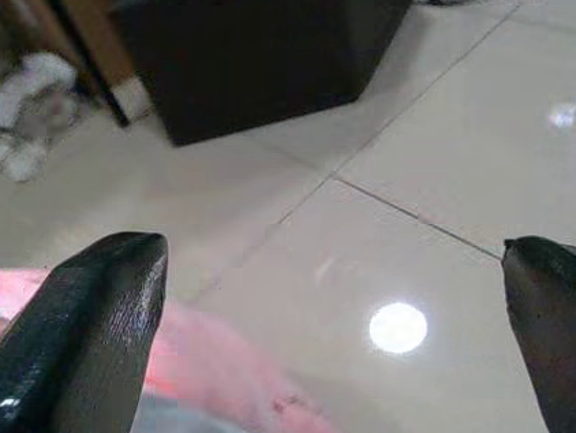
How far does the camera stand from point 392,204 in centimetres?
82.6

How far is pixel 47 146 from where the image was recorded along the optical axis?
3.753 ft

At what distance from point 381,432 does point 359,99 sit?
0.588 m

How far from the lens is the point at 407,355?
0.664 metres

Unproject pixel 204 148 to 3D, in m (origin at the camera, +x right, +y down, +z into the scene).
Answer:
(-0.152, -0.123, 1.009)

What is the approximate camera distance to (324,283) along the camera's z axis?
765 millimetres

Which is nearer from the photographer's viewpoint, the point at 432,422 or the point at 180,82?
the point at 432,422

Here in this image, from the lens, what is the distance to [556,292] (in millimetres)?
84

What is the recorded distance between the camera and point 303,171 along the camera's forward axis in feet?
2.981

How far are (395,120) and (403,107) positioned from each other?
0.121ft

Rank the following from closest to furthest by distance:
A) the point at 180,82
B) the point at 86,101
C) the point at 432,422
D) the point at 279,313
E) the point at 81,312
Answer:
the point at 81,312 → the point at 432,422 → the point at 279,313 → the point at 180,82 → the point at 86,101

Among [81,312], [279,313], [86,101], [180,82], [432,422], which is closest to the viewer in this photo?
[81,312]

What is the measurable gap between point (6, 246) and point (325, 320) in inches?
23.46

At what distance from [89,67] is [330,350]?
71.0 cm

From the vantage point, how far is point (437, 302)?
27.68 inches

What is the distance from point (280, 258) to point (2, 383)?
75.1 cm

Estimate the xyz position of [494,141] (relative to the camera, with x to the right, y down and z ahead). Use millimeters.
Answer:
(321, -116, 858)

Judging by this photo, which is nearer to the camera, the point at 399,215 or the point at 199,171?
the point at 399,215

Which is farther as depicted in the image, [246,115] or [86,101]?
[86,101]

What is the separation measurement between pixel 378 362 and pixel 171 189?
47.7 cm

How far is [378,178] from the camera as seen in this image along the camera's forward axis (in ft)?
2.833

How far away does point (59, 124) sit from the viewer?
1.173 m

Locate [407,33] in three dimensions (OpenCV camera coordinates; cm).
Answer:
(23.8, -36.4, 109.7)
